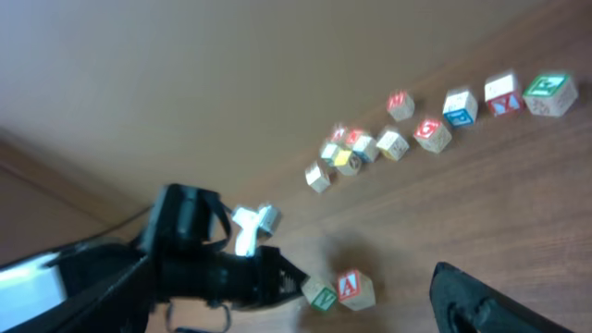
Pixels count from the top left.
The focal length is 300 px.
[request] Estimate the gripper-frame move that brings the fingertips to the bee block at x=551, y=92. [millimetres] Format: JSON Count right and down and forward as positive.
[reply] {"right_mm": 257, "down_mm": -15, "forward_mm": 231}
